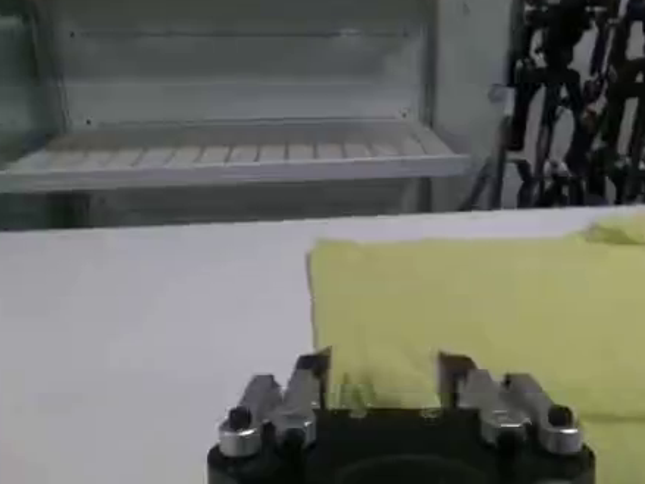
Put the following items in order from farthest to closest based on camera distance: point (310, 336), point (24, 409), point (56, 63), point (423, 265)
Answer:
point (56, 63), point (423, 265), point (310, 336), point (24, 409)

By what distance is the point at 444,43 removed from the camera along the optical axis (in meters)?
1.152

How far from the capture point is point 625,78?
1.033 metres

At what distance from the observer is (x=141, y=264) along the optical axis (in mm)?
429

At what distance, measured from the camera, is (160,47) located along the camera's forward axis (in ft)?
3.834

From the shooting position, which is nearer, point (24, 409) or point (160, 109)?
point (24, 409)

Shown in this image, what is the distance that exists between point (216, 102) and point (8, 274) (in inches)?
35.01

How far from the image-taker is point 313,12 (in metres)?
1.157

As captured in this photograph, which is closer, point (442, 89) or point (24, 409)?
point (24, 409)

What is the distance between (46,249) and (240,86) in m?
0.852

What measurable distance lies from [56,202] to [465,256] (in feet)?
3.733

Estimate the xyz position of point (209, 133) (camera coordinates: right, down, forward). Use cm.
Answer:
(-25.8, -25.0, 114.0)

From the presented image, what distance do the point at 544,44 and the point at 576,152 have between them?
0.850ft

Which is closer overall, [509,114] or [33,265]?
[33,265]

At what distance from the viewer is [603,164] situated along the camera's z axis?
1.107m

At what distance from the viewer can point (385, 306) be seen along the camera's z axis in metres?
0.355

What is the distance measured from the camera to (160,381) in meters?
0.289

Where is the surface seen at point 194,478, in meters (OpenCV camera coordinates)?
(-0.059, 0.109, 0.226)

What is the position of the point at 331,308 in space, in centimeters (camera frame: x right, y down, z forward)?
(0.7, 4.8, 35.5)

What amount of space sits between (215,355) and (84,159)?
0.817 meters

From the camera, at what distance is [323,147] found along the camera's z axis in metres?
1.037

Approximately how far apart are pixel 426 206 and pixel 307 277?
987 millimetres

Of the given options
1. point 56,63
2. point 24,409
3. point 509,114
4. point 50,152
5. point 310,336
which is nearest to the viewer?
point 24,409
